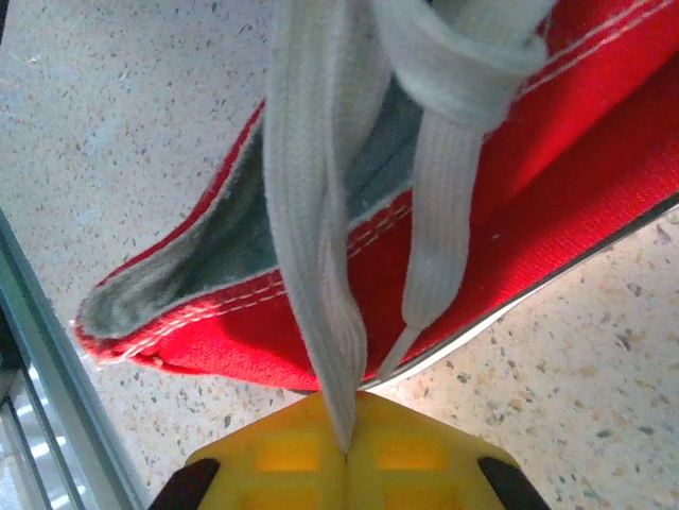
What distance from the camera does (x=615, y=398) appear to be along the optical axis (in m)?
0.095

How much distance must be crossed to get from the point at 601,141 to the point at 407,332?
0.162ft

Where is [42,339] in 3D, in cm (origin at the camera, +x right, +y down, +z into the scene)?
(-18.3, 4.9, 25.3)

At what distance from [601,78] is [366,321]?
0.061 meters

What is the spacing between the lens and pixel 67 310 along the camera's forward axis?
9.32 inches

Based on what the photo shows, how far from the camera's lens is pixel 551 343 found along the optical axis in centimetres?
10.3

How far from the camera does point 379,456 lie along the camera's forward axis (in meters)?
0.064

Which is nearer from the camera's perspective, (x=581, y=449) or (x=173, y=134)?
(x=581, y=449)

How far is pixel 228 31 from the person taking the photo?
17.6 cm

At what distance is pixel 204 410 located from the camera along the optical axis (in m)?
0.169

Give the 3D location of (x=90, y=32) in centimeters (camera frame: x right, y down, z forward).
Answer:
(-14.8, -13.4, 24.3)

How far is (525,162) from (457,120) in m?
0.015

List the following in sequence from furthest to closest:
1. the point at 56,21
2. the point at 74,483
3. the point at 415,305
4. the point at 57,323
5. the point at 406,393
the point at 56,21 > the point at 57,323 > the point at 74,483 > the point at 406,393 > the point at 415,305

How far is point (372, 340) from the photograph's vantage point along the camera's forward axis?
0.299 ft

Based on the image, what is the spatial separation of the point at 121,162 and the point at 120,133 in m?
0.016

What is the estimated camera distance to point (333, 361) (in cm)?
7.6

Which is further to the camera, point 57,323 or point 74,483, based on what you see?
point 57,323

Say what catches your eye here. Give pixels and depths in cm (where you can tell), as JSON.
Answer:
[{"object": "metal rail", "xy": [44, 372], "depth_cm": 24.9}, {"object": "white lace", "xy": [313, 243]}]
